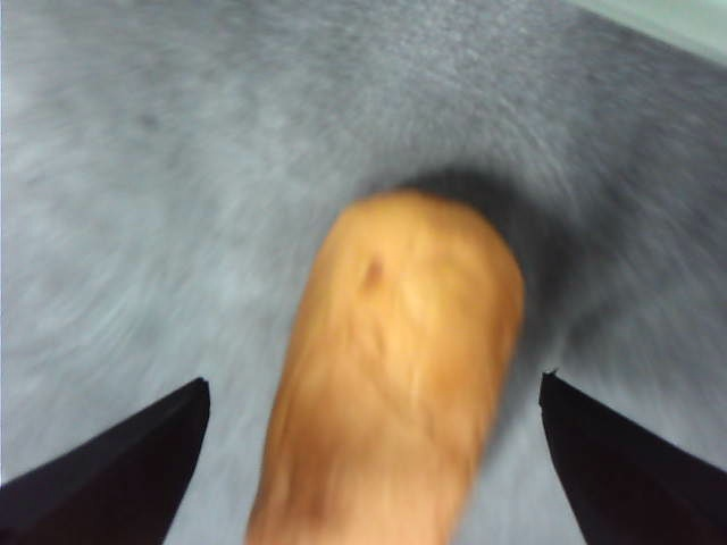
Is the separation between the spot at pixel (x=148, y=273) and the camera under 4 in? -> No.
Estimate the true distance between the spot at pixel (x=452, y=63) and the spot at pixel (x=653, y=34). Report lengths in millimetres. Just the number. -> 45
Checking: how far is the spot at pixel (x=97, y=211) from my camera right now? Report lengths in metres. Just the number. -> 0.156
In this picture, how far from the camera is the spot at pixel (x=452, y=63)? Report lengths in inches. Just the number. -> 5.0
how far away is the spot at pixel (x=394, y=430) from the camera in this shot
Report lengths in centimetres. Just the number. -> 9.4
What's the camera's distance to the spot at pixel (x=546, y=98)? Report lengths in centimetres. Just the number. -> 12.2
